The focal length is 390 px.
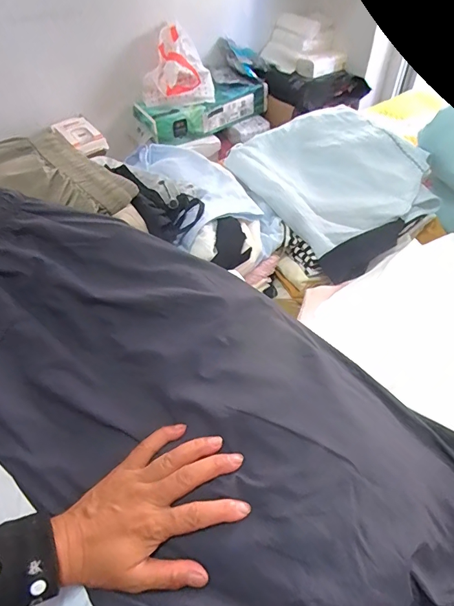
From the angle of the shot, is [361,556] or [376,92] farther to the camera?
[376,92]

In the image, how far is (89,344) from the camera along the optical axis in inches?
15.20

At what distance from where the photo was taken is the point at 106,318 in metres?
0.393

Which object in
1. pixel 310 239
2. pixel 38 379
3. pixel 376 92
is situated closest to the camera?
pixel 38 379

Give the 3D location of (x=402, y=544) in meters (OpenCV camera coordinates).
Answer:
(0.128, 0.175, 0.285)

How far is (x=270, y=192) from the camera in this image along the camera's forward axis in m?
0.623

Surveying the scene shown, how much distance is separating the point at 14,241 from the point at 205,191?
0.265m

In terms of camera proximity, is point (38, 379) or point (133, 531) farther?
point (38, 379)

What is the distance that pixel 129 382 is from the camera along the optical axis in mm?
372

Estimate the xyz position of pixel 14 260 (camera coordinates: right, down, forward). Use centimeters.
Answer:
(-22.1, -4.4, 40.8)

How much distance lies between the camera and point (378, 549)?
280 mm

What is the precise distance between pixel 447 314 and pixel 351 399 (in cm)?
24.3

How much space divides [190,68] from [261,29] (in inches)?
19.19

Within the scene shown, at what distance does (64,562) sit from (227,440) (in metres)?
0.148

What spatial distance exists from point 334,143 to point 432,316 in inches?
12.38

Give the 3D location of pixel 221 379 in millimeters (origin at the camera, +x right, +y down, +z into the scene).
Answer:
(-5, 70, 361)

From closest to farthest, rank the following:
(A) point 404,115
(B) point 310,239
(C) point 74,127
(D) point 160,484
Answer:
(D) point 160,484 → (B) point 310,239 → (A) point 404,115 → (C) point 74,127

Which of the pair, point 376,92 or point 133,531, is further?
point 376,92

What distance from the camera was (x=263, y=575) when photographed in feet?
0.915

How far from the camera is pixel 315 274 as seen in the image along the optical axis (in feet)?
1.922

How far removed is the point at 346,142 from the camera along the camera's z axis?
62.3 centimetres

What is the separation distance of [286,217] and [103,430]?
401 mm

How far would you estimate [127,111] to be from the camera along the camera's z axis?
142.6 centimetres
